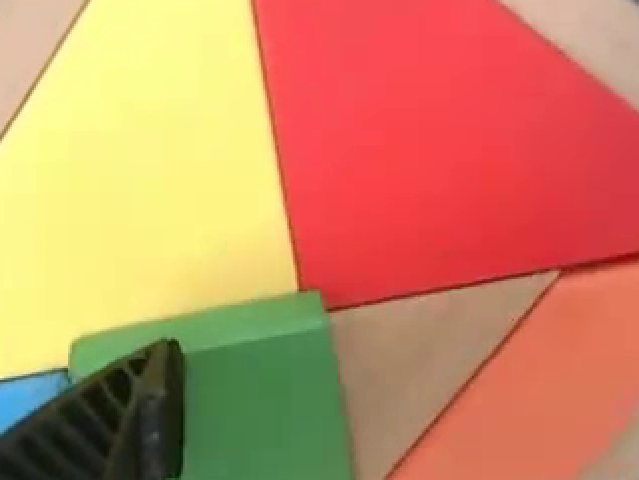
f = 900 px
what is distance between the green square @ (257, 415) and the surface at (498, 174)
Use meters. 0.05 meters
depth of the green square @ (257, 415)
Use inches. 5 inches
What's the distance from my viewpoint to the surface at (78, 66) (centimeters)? 12 centimeters
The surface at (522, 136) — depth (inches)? 5 inches
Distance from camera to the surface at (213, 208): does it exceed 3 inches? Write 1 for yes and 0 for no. 1
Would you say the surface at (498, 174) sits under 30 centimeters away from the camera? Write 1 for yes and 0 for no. 1
